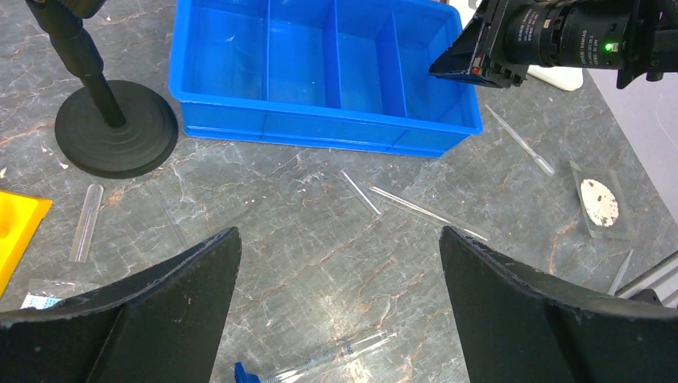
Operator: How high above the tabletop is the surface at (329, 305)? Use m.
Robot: Approx. 0.000 m
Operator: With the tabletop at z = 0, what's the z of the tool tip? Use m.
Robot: Approx. 0.244 m
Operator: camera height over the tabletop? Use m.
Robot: Approx. 0.384 m
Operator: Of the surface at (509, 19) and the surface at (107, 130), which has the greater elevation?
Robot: The surface at (509, 19)
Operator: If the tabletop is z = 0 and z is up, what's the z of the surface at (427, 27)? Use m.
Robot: Approx. 0.050 m
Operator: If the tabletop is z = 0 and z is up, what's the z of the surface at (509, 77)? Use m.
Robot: Approx. 0.146 m
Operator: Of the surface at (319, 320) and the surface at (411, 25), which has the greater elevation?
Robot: The surface at (411, 25)
